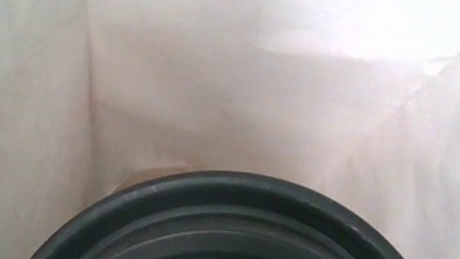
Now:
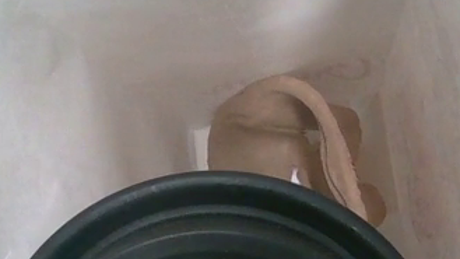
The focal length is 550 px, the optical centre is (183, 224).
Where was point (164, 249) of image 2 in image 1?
moved
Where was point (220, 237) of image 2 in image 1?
moved
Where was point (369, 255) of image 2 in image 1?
on the gripper
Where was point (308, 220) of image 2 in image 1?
on the gripper
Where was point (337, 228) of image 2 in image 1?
on the gripper
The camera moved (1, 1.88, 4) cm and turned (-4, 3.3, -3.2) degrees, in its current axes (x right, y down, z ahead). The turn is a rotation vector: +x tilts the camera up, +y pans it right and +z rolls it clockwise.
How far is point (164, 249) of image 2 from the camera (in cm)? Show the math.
In image 1: it moved, so can't triangulate
Depth by eye ≈ 9.0 cm
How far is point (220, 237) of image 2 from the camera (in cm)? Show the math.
In image 1: it moved, so can't triangulate
Depth by eye ≈ 9.1 cm
